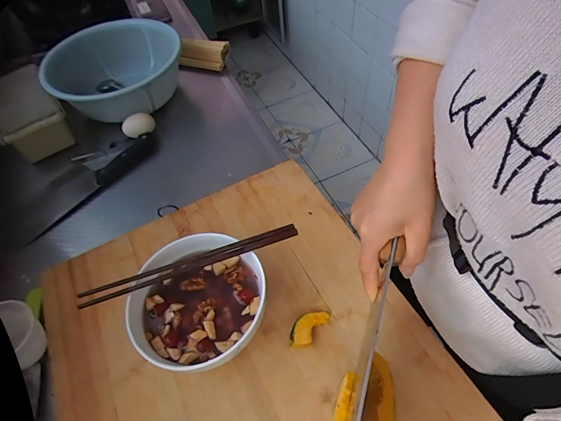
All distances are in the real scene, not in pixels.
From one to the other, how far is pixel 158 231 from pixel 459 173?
401 mm

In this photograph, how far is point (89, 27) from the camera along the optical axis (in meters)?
0.696

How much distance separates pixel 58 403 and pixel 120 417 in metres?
0.080

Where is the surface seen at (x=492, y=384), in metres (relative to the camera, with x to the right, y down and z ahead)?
(0.210, 0.172, 0.341)

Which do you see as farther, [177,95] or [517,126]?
[177,95]

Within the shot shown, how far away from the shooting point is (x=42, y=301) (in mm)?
457

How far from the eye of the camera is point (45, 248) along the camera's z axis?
524 mm

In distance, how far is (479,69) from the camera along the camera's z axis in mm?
204

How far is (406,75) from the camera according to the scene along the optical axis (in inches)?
12.90

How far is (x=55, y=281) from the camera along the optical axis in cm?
46.6

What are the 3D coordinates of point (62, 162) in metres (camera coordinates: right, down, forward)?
(-0.389, -0.085, 0.616)

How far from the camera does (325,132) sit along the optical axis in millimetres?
1739

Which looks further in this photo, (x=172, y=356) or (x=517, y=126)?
(x=172, y=356)

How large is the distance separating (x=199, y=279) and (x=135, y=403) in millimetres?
148

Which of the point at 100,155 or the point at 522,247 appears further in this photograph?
the point at 100,155

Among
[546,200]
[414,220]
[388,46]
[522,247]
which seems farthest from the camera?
[388,46]

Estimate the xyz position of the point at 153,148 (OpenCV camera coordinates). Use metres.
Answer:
(-0.232, -0.113, 0.628)

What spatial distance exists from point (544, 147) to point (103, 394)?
0.458 m

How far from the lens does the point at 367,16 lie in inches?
51.10

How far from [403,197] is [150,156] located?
0.476m

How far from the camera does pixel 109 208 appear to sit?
551mm

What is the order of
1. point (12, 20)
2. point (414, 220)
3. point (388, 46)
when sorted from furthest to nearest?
point (388, 46)
point (12, 20)
point (414, 220)

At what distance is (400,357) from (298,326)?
0.118m
